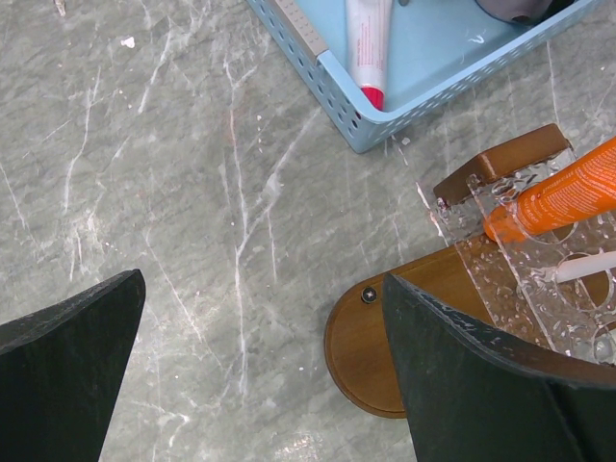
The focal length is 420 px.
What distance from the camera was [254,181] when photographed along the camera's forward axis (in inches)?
13.58

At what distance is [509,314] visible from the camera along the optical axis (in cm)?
31.1

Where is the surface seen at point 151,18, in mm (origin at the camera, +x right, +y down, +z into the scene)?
(-142, -192, 365)

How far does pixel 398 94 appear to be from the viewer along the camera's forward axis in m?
0.369

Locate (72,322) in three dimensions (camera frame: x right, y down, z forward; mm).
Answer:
(-56, 22, 94)

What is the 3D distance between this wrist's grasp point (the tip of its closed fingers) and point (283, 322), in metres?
0.184

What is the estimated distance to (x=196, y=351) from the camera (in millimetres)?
313

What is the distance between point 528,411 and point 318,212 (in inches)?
11.18

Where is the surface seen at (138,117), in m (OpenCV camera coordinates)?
(-0.146, -0.097, 0.345)

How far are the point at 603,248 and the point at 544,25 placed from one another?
16.1 centimetres

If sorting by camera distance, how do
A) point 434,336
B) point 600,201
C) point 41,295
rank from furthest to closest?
point 41,295 → point 600,201 → point 434,336

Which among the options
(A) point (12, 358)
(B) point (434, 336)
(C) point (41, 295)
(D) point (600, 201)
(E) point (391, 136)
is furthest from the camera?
(E) point (391, 136)

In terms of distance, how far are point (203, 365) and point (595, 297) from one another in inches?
10.50

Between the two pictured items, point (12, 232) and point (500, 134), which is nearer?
point (12, 232)

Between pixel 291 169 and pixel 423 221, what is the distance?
0.387ft

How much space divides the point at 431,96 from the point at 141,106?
0.236 m

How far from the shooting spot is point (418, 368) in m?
0.113

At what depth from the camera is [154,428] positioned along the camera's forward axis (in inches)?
11.78

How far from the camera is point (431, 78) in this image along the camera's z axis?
0.377 m

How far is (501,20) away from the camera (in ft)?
1.298

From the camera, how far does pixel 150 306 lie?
12.45 inches

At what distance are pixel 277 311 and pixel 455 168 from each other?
7.63 inches

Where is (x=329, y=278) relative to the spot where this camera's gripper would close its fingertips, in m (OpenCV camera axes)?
(0.034, 0.020, 0.187)

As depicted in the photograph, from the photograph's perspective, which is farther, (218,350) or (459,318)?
(218,350)

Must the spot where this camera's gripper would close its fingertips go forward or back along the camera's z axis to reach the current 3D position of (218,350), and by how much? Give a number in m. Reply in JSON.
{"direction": "forward", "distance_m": 0.167}

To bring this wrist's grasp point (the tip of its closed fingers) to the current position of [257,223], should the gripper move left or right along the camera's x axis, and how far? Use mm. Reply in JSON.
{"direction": "left", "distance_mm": 25}

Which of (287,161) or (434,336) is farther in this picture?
(287,161)
